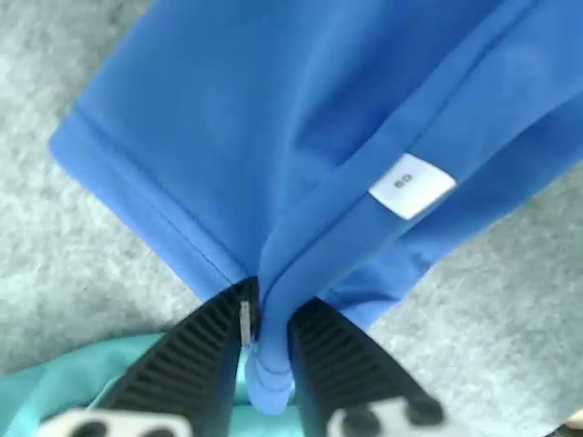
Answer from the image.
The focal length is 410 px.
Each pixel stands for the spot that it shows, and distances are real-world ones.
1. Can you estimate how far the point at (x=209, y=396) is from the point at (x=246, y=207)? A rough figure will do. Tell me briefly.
Somewhere around 75 mm.
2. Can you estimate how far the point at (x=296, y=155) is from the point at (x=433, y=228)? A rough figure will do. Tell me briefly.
Somewhere around 57 mm.
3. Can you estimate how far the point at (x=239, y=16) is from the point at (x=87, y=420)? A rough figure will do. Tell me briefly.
Somewhere around 111 mm.
